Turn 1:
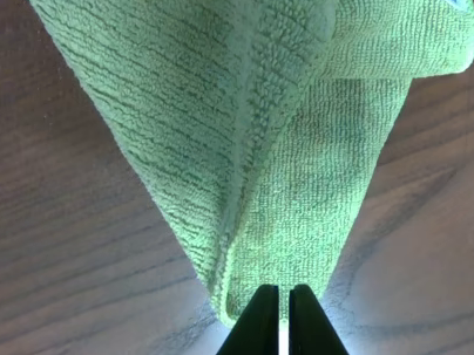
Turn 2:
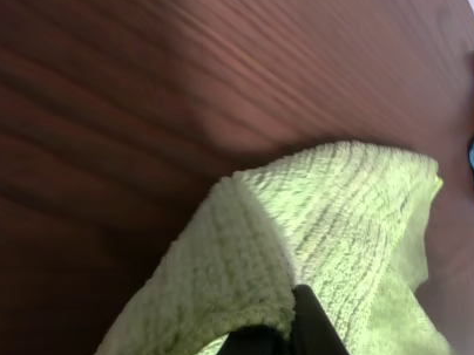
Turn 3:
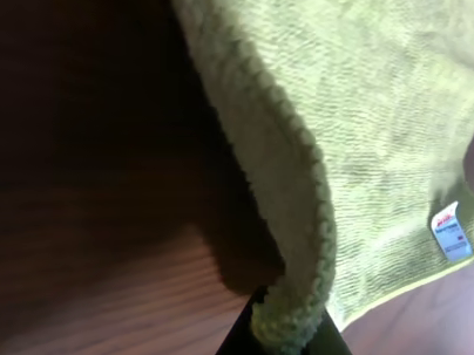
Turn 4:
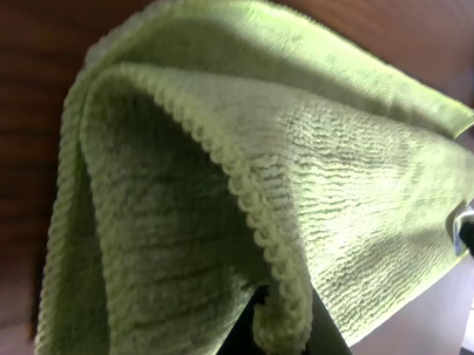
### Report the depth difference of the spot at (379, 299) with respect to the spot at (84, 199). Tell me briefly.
0.084 meters more distance.

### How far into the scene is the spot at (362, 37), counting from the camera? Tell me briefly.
It's roughly 0.172 meters from the lens.

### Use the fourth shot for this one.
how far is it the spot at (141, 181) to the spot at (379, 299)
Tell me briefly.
roughly 0.136 meters

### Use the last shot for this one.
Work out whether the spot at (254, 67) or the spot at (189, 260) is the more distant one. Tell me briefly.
The farther one is the spot at (254, 67).

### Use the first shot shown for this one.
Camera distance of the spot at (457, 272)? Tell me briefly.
Around 0.171 meters.

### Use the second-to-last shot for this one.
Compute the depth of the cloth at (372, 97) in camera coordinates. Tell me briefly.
It's roughly 0.156 meters from the lens.

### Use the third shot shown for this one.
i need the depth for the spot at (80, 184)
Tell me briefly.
Roughly 0.086 meters from the viewpoint.

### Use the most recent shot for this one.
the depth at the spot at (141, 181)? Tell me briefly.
It's about 0.092 meters away.

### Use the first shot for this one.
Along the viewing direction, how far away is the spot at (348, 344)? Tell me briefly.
Estimated at 0.176 meters.

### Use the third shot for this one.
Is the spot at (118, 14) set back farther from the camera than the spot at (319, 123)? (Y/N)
N

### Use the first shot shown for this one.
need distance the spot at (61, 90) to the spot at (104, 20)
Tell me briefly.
Estimated: 0.042 meters.

